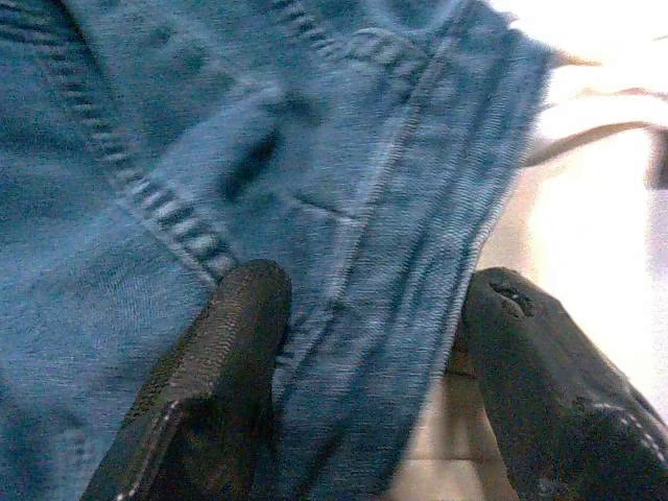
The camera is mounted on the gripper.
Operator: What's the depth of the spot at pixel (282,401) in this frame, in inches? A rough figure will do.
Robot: 3 inches
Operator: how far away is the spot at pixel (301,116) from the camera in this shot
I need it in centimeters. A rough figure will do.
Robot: 12 centimeters
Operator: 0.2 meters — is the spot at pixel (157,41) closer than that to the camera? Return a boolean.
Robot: true
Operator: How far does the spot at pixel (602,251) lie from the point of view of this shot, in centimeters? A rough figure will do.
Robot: 11 centimeters
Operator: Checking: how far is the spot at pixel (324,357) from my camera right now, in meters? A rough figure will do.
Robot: 0.09 meters
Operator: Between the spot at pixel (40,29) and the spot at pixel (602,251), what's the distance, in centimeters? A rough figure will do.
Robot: 17 centimeters
